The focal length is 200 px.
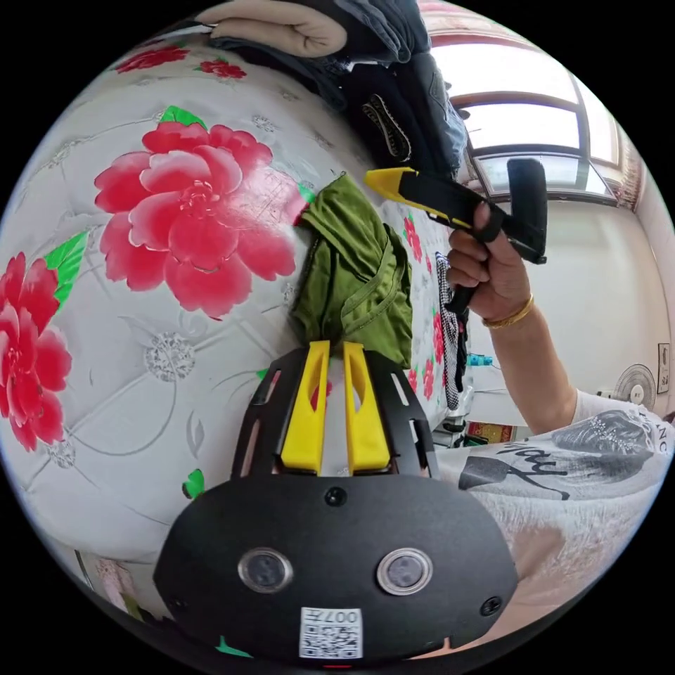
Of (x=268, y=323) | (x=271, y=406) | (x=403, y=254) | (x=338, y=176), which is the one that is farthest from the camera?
(x=403, y=254)

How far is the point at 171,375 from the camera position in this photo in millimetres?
103

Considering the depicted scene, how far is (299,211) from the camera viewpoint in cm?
18.9

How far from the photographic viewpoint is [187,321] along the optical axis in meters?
0.112

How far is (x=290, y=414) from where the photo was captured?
0.076 meters

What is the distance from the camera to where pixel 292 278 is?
18.4cm

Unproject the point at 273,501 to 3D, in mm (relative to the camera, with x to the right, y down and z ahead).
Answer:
(-19, 44, 43)

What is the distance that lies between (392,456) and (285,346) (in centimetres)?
13.8

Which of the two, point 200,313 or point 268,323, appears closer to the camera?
point 200,313

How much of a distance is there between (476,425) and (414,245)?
60.92 inches

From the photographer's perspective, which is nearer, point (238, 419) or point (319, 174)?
point (238, 419)

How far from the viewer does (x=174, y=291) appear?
10.4cm

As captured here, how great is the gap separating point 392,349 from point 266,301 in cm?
21.8

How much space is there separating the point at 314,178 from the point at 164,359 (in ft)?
0.874

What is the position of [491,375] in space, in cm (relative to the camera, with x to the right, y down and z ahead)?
(124.3, 26.0, 132.6)

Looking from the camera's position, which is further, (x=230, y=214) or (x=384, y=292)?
(x=384, y=292)

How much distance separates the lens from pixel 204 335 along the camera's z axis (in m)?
0.123

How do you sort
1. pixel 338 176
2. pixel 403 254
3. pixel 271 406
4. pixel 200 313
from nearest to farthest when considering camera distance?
1. pixel 271 406
2. pixel 200 313
3. pixel 338 176
4. pixel 403 254

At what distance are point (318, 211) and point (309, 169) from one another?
8.4cm

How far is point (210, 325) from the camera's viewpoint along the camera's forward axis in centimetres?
12.6

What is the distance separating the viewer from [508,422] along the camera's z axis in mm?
1221

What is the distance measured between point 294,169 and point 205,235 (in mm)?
152

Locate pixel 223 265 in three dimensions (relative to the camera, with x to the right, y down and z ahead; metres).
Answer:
(-0.090, -0.061, 0.132)
